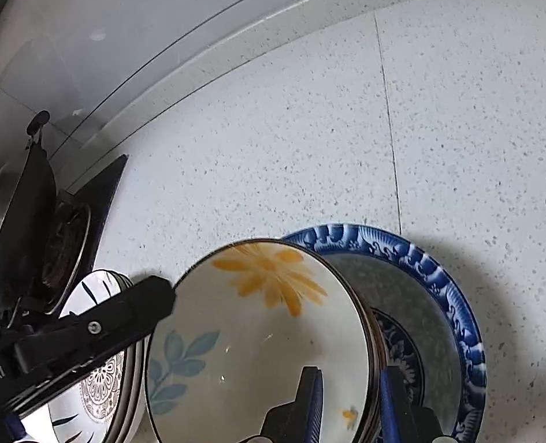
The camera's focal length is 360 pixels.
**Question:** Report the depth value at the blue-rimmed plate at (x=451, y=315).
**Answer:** 127 millimeters.

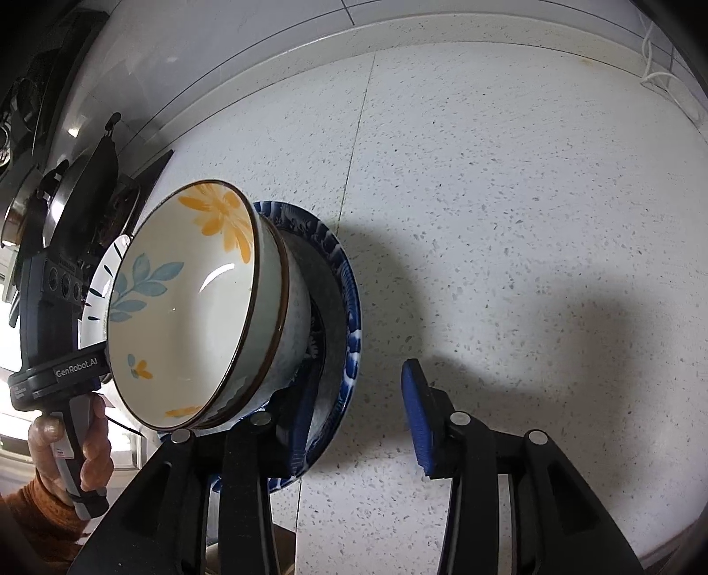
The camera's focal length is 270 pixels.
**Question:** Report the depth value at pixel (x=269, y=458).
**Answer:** 64 millimeters.

